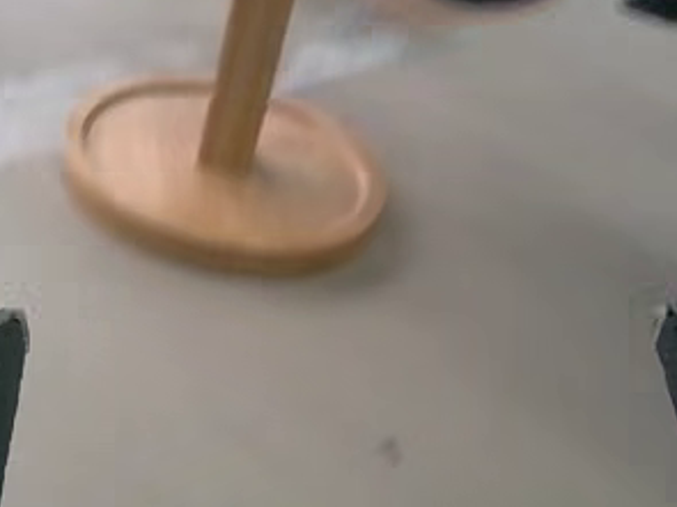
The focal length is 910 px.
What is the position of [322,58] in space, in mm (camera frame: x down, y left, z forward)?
(-102, 9, 479)

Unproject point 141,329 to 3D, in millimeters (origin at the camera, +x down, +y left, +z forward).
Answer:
(22, 58, 262)

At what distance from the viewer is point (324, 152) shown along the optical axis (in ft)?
1.224

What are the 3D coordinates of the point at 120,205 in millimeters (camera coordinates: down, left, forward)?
(-16, 72, 297)

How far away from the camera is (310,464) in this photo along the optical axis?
0.238 meters

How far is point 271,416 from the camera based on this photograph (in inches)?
9.77

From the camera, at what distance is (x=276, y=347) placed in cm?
27.4

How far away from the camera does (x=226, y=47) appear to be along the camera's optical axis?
1.056 ft

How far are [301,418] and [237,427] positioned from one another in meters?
0.020

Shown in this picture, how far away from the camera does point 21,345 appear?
0.099 metres

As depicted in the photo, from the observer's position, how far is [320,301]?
0.301m

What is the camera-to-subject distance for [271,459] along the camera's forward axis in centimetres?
23.5

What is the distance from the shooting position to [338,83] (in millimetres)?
458
